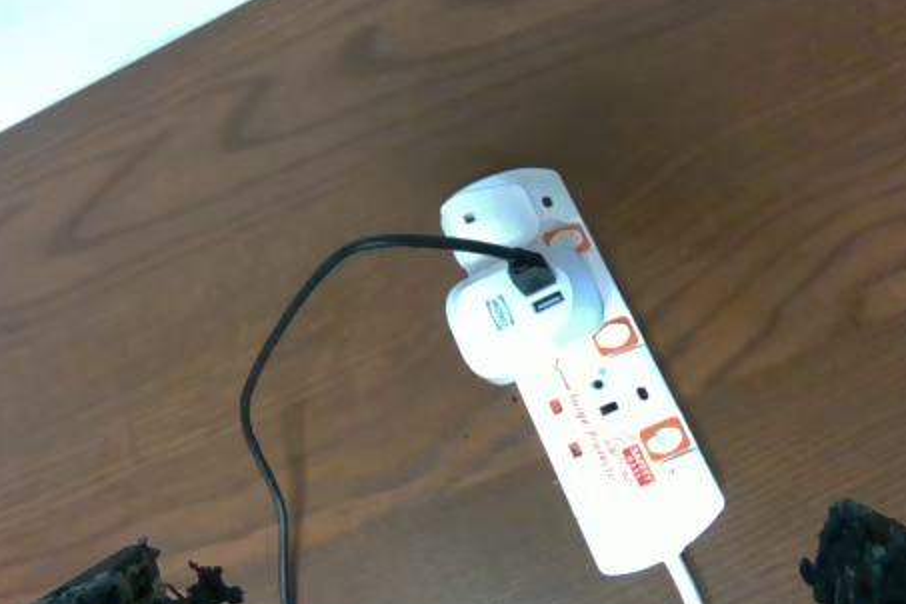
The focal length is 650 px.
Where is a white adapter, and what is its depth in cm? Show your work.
Position in the image: (549, 339)
Endpoints: (470, 185), (665, 561)
Size in the image = √((665 - 470)² + (561 - 185)²) = 424 px
Physical size ≈ 21.0 cm
Depth = focal length × physical size / size in the image = 650 × 21.0 / 424 = 32.2 cm
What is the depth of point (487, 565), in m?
0.33
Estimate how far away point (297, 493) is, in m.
0.36
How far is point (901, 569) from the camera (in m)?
0.07
